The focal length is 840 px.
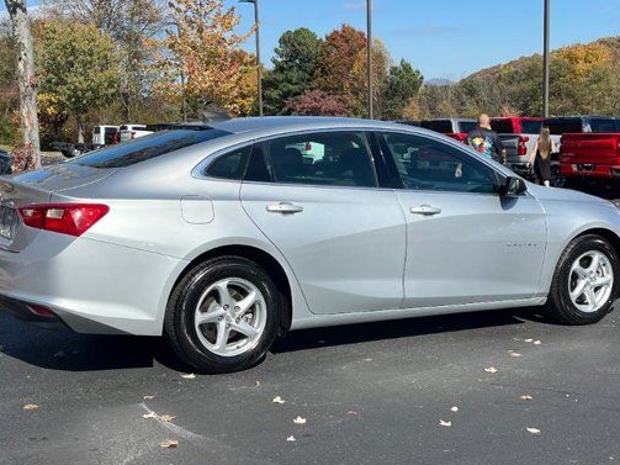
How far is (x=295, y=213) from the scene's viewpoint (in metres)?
5.36

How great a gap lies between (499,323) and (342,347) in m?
1.48

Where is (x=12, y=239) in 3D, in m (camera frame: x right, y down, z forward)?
(-1.80, 0.05, 5.10)

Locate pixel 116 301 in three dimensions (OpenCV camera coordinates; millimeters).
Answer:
(-1132, 404, 4896)

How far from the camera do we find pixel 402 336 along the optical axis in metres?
6.31

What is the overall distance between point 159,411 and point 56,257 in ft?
3.50

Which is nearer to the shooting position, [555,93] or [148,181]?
[148,181]

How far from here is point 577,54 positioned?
60407 mm

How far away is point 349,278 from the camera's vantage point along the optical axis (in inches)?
218

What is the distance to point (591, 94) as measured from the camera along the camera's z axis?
143 ft

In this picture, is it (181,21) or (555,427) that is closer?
(555,427)

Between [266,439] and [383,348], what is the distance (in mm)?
1911

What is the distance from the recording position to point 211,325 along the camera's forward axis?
5.27 m

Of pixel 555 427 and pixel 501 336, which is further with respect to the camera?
pixel 501 336

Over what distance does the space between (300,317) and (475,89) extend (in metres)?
53.5

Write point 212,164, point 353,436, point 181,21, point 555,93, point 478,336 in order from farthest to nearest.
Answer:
1. point 555,93
2. point 181,21
3. point 478,336
4. point 212,164
5. point 353,436

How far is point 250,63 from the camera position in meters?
52.7

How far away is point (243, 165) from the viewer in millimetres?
5378

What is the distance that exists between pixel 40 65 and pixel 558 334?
135 ft

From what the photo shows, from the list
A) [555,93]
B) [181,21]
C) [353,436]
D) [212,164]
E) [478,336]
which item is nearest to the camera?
[353,436]

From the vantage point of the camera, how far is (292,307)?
5.42 meters

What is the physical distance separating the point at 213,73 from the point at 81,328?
30832 millimetres

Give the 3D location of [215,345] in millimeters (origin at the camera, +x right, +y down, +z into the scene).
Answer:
(-593, 709, 5225)
